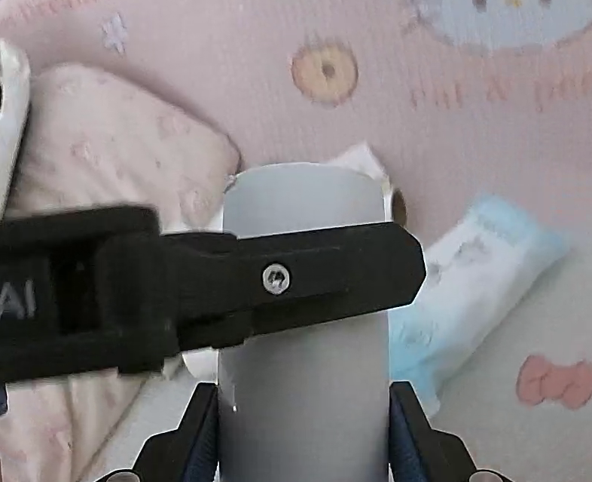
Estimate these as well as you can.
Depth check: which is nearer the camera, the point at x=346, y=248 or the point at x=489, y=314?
the point at x=346, y=248
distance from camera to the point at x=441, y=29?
around 14.7 inches
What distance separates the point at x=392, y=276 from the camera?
around 3.7 inches
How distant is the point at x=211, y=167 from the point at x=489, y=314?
around 12.5 inches
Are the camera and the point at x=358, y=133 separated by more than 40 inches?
no
